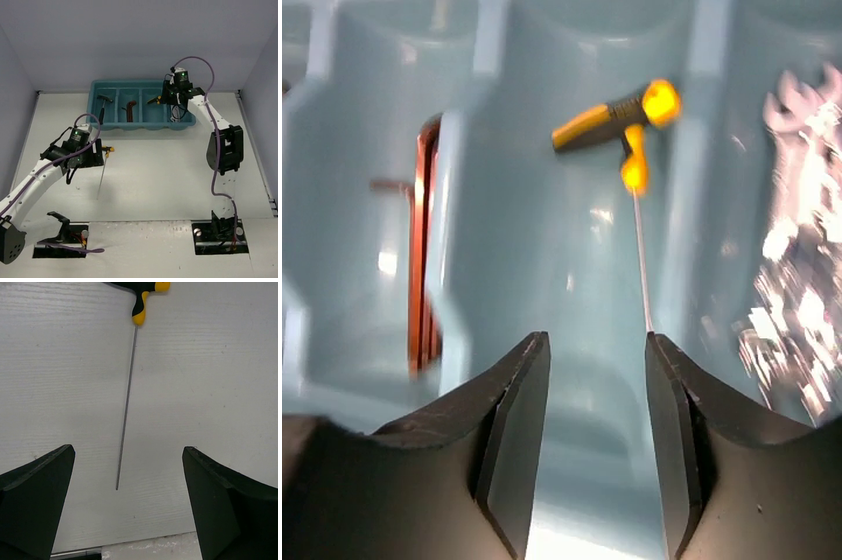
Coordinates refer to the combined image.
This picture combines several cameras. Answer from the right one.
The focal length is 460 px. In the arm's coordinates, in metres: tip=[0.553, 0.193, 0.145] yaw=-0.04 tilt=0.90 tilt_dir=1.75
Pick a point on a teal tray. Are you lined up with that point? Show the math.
Teal tray: pixel (576, 268)
Spot straight below the gripper: (653, 318)
Gap right in the picture ≈ -0.048 m
Gap up in the picture ≈ 0.029 m
Picture right, in the arm's axes = (cos(yaw), sin(yaw)) = (cos(-0.04), sin(-0.04)) = (0.999, -0.040)
Picture up, in the arm's axes = (-sin(yaw), cos(yaw)) = (0.040, 0.999)
Move = gap right × picture right + gap up × picture up = -0.048 × (0.999, -0.040) + 0.029 × (0.040, 0.999) = (-0.047, 0.031) m
New position = tip + move = (0.553, 0.193) + (-0.047, 0.031) = (0.506, 0.224) m
Length of the move = √((-0.047)² + 0.031²) = 0.056 m
Lined up (within 0.02 m)? 0.056 ≥ 0.02, so no
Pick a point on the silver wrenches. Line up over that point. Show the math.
Silver wrenches: pixel (802, 233)
Spot straight below the gripper: (653, 318)
Gap right in the picture ≈ 0.080 m
Gap up in the picture ≈ 0.046 m
Picture right, in the arm's axes = (cos(yaw), sin(yaw)) = (cos(-0.04), sin(-0.04)) = (0.999, -0.040)
Picture up, in the arm's axes = (-sin(yaw), cos(yaw)) = (0.040, 0.999)
Move = gap right × picture right + gap up × picture up = 0.080 × (0.999, -0.040) + 0.046 × (0.040, 0.999) = (0.082, 0.043) m
New position = tip + move = (0.553, 0.193) + (0.082, 0.043) = (0.635, 0.236) m
Length of the move = √(0.082² + 0.043²) = 0.093 m
Lined up before moving (within 0.02 m)? 0.093 ≥ 0.02, so no
